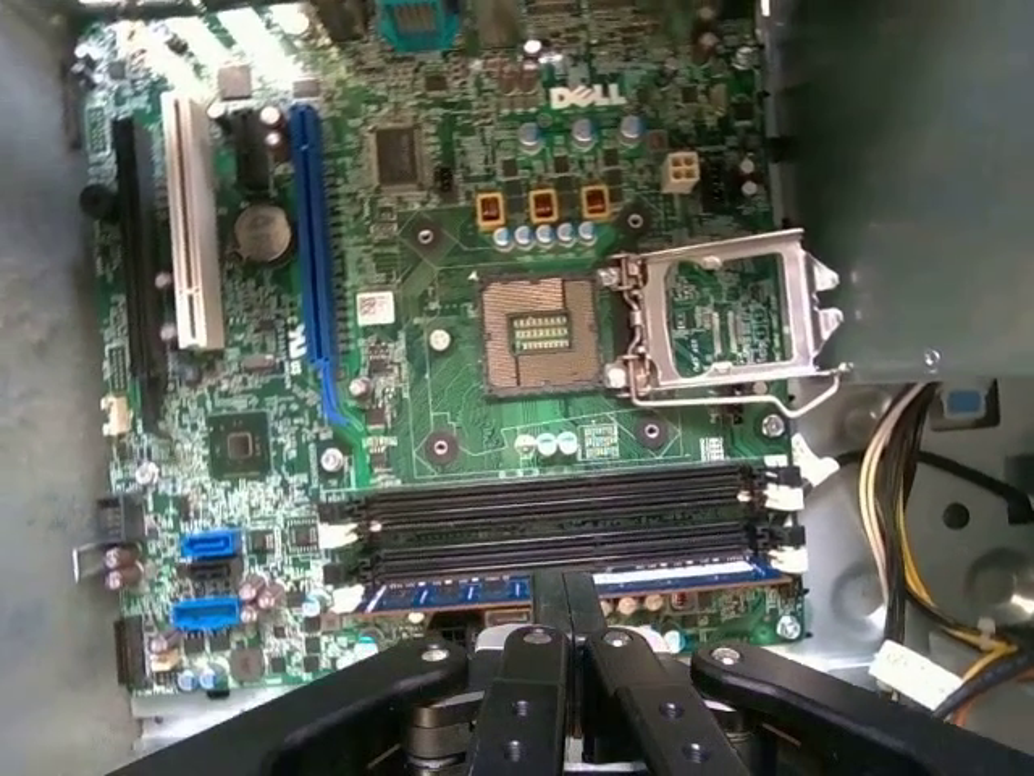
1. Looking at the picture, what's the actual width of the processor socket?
Something like 0.040 m.
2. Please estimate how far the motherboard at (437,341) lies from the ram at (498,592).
Roughly 0.088 m.
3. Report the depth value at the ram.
It's 0.210 m away.
